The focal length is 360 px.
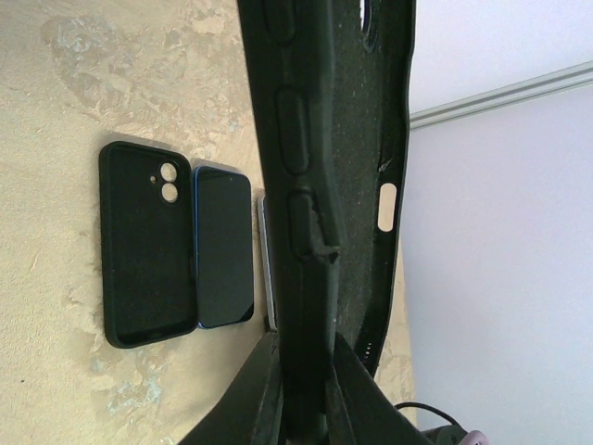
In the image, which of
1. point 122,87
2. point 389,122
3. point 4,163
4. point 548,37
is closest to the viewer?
point 389,122

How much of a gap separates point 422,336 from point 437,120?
18.61 inches

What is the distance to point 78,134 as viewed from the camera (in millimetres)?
251

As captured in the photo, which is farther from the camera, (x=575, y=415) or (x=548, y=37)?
(x=575, y=415)

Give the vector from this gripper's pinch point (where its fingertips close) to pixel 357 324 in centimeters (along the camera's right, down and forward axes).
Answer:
(2.2, 0.6, 4.8)

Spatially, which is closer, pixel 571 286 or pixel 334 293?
pixel 334 293

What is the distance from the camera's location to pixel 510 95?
2.321ft

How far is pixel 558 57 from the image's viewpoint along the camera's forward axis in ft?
2.04

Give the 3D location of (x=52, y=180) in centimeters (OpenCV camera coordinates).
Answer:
(-16.0, -2.8, 23.4)

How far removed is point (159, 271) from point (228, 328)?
3.71 inches

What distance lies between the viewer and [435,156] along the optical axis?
79.8cm

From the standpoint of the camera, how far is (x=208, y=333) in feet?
1.06

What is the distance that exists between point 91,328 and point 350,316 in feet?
0.64

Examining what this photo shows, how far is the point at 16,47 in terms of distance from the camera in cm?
22.7

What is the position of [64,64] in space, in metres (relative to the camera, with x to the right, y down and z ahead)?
(-0.162, -0.111, 0.249)

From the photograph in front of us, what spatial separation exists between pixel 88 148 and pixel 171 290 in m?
0.12

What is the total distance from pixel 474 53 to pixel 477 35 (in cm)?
4.8

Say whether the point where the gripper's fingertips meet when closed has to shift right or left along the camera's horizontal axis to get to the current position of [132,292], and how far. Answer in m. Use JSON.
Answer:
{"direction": "left", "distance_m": 0.123}

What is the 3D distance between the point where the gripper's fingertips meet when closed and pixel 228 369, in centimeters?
27.0

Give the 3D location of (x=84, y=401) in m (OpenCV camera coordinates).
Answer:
(-0.139, 0.116, 0.234)

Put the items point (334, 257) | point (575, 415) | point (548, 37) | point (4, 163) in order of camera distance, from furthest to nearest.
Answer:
point (575, 415) > point (548, 37) > point (4, 163) > point (334, 257)

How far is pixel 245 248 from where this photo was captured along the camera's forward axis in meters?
0.36

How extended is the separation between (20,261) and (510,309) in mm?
764

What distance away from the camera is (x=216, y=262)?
331 mm

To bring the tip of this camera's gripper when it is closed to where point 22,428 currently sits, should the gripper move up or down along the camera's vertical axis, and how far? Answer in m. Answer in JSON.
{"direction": "down", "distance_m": 0.084}

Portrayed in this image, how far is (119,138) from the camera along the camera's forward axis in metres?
0.28

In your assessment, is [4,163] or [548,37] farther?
[548,37]
